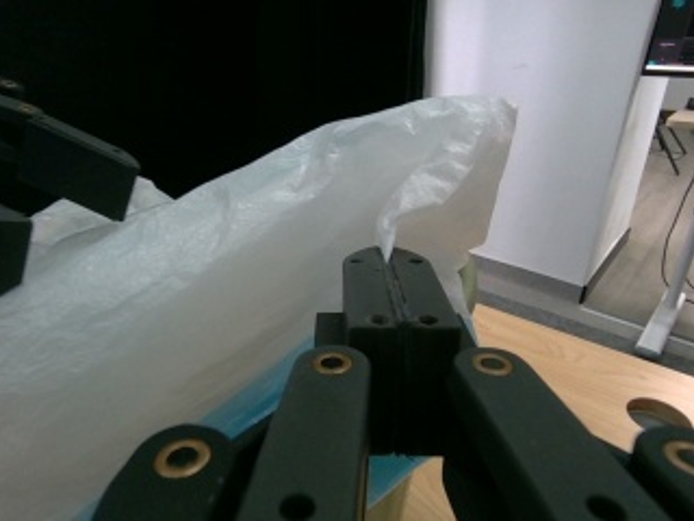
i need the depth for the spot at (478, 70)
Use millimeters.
1716 mm.
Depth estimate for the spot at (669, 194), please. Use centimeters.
299.1 cm.
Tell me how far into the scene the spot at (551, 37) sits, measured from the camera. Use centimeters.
156.1 cm.
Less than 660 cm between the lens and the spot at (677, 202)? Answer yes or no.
Yes.
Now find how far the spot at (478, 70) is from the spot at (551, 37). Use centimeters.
25.9 cm.
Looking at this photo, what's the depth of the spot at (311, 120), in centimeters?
161.7 cm.
